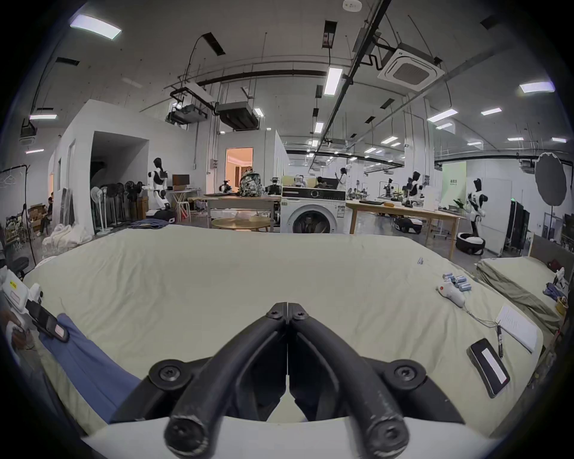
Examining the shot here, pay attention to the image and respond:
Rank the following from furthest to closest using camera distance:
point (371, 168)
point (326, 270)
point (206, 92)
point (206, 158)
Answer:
point (371, 168), point (206, 158), point (206, 92), point (326, 270)

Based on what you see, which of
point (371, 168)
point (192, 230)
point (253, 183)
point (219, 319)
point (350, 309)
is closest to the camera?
point (219, 319)

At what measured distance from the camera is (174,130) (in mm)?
4377

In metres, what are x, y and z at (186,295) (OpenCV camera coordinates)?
(-0.274, 0.181, 0.388)

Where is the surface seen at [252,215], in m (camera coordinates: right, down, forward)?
(-0.471, -0.201, 2.308)

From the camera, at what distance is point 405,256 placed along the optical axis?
0.688m

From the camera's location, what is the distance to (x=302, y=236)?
99.4 centimetres

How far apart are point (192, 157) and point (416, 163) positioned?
28.040 feet

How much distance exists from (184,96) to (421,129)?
860.3cm

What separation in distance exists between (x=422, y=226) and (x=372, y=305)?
4727mm

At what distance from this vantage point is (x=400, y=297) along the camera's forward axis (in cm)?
40.1

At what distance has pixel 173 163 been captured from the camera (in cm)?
463.0

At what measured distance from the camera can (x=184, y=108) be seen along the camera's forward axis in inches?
154.27

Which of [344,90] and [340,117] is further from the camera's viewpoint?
[340,117]

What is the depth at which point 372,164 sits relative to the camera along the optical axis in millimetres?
7060

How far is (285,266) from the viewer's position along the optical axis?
0.605 meters

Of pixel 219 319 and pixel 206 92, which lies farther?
pixel 206 92

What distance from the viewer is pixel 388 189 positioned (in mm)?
5731

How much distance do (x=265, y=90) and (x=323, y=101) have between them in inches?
108.95

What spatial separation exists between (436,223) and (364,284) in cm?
581.6

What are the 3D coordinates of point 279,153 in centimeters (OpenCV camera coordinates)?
(-33.9, -329.4, 691.5)

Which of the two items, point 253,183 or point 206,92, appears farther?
point 206,92

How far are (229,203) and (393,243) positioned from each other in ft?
5.004
